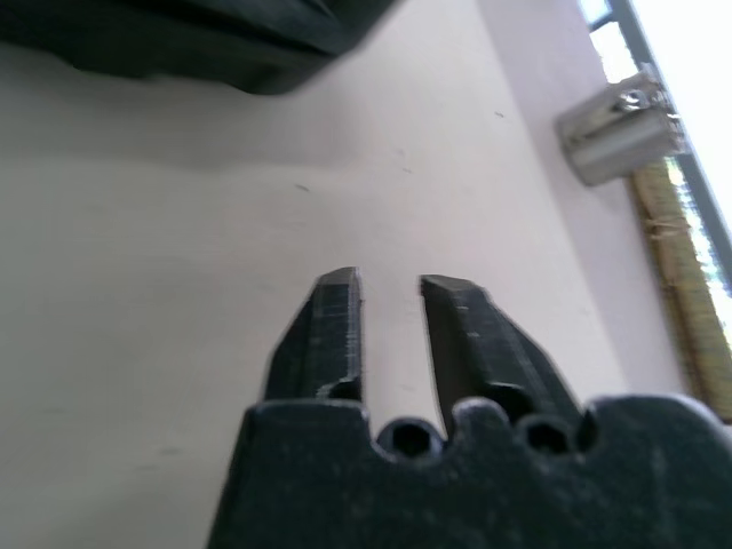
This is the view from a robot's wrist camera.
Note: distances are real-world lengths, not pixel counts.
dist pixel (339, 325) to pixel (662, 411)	0.049 meters
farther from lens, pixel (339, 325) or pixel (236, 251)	pixel (236, 251)
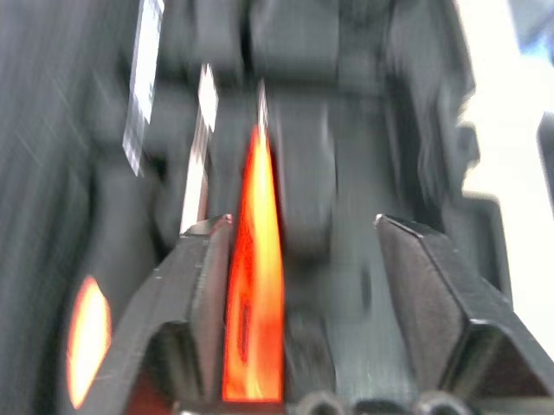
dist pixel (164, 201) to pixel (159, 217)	0.006 meters
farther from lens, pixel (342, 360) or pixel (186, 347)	pixel (342, 360)
